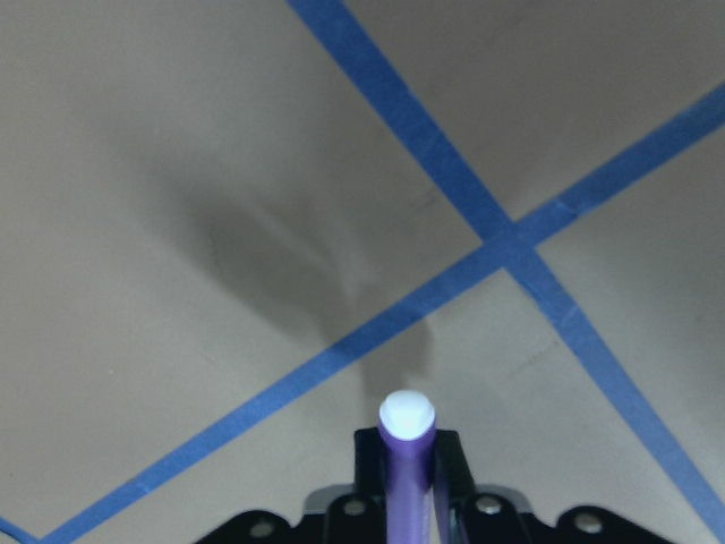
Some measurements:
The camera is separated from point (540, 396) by 0.179 m.
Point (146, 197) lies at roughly 0.150 m from the camera.
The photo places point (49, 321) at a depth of 0.173 m.
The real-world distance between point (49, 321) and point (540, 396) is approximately 0.166 m.
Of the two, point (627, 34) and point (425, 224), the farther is point (425, 224).
